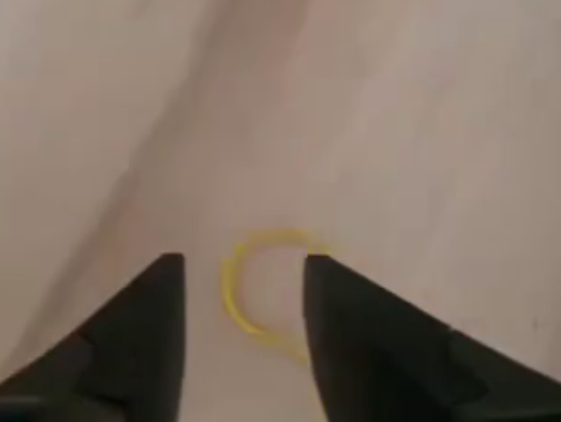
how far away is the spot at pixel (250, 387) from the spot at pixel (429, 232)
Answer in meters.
approximately 0.06 m
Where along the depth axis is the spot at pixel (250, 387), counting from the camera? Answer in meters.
approximately 0.16 m
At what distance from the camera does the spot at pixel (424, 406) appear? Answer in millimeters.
approximately 66 mm
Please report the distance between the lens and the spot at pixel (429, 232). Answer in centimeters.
approximately 17 cm
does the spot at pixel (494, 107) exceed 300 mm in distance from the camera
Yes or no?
no
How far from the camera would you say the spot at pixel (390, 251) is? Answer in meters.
approximately 0.17 m
